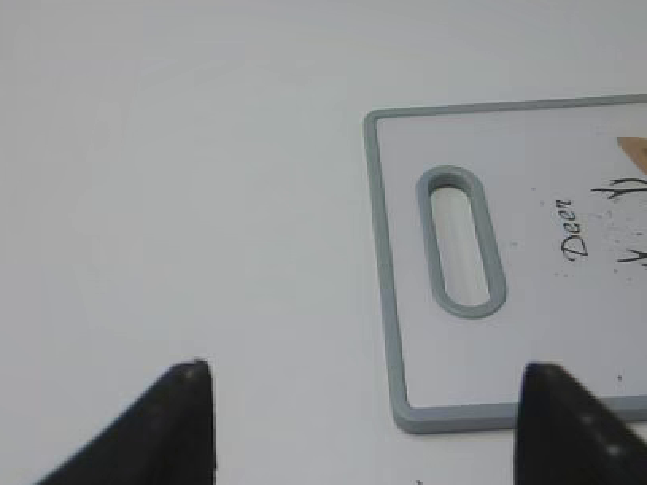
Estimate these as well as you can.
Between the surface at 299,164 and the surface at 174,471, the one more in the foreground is the surface at 174,471.
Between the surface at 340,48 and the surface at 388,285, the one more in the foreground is the surface at 388,285.
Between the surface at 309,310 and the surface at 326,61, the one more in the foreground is the surface at 309,310.
